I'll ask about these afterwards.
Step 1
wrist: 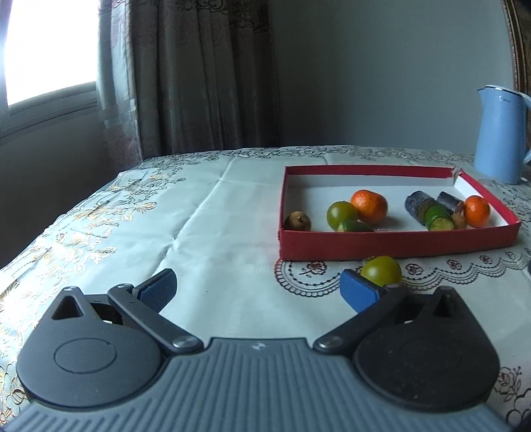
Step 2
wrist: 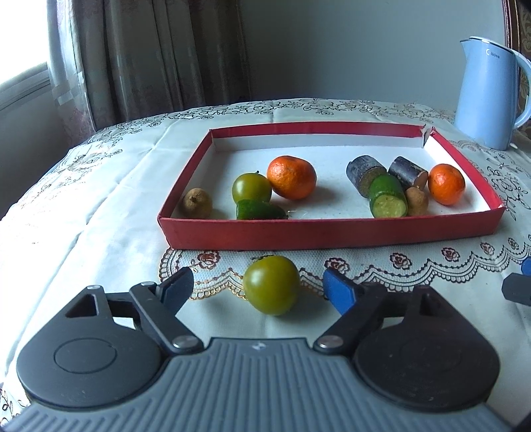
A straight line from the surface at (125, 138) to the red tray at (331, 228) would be 17.8 in long.
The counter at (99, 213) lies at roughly 9.8 in from the camera.
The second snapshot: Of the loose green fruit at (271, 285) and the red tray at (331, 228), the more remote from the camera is the red tray.
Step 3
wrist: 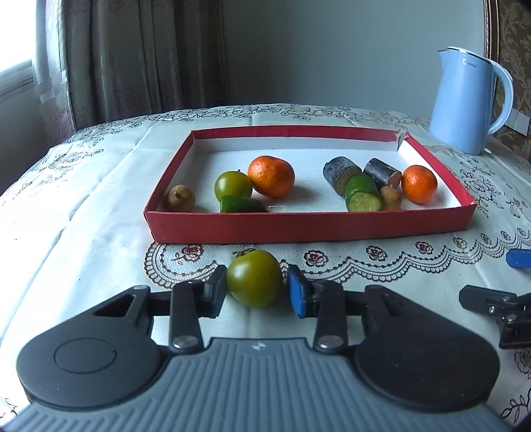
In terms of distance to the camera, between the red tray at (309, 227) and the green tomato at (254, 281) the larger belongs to the red tray.
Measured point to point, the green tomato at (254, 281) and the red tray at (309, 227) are 2.8 in apart.
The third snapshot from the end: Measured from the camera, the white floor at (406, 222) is 10.5 in away.
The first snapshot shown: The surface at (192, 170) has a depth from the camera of 19.6 in.
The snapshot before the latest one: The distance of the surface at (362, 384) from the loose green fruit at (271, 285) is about 3.7 in.
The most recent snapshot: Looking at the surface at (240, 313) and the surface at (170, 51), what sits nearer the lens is the surface at (240, 313).
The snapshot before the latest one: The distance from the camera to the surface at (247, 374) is 1.9 in.
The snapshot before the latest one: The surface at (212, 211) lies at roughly 9.0 in from the camera.
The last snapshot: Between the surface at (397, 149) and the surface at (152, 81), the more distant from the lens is the surface at (152, 81).
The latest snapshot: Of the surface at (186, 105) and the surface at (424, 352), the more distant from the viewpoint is the surface at (186, 105).
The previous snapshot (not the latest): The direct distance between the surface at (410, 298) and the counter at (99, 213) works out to 11.8 in.
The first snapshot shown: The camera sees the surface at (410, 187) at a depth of 13.7 in.
